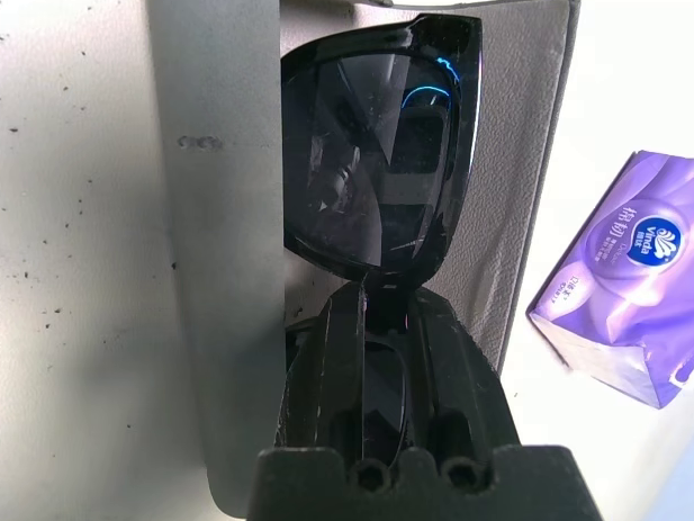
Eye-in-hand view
Prompt: Checking: how far is the sunglasses located at (x=377, y=162) from my camera right now, in cm?
Response: 10.7

Prompt: Please report the distance between the lens and the point at (x=61, y=310). Answer in cm.
Response: 10.3

Prompt: If you measured from the camera, would the point at (x=154, y=15) or the point at (x=607, y=149) be closer?
Response: point at (x=154, y=15)

Prompt: Check whether the point at (x=186, y=117) lies at a greater depth than the point at (x=555, y=230). (Y/N)
Response: N

Prompt: I'd like to know which is nearer the camera: the point at (x=667, y=322) or the point at (x=75, y=274).
Response: point at (x=75, y=274)

